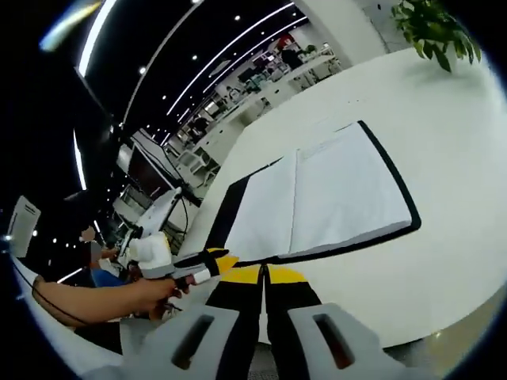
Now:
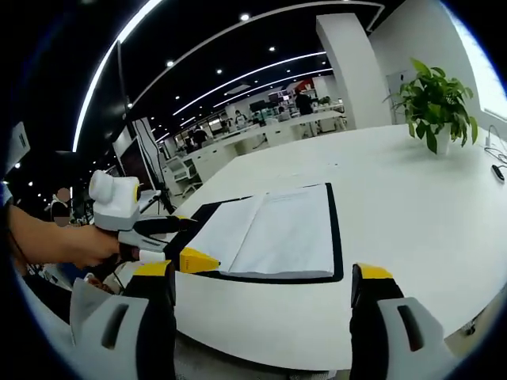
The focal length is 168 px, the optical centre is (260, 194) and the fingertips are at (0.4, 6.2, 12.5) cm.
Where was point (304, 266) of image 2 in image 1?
[380, 221]
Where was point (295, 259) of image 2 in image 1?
[366, 216]
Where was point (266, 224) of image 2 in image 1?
[313, 182]
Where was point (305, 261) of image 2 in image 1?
[379, 215]
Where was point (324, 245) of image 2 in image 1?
[390, 190]
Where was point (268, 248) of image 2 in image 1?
[327, 212]
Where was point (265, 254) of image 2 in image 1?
[328, 219]
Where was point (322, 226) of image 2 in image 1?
[376, 168]
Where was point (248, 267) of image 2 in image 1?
[312, 240]
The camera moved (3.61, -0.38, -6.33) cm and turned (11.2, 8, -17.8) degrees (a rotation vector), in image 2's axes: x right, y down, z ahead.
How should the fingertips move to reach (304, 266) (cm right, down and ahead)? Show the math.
Match in image 1: (380, 221)
Lens distortion: too large to triangulate
Depth by eye ≈ 24.2 cm
Right of the camera ≈ 7.0 cm
Down from the camera ≈ 11.5 cm
From the fingertips = (right, down, depth) - fingertips = (7.0, 11.5, 24.2) - (0.4, 6.2, 12.5) = (6.6, 5.3, 11.7) cm
Between the fingers? no
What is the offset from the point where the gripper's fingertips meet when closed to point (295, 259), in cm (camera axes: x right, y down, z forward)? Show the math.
Match in image 1: (366, 216)
Lens distortion: too large to triangulate
Depth by eye ≈ 26.3 cm
Right of the camera ≈ 5.9 cm
Down from the camera ≈ 11.0 cm
From the fingertips = (right, down, depth) - fingertips = (5.9, 11.0, 26.3) - (0.4, 6.2, 12.5) = (5.5, 4.8, 13.8) cm
Between the fingers? no
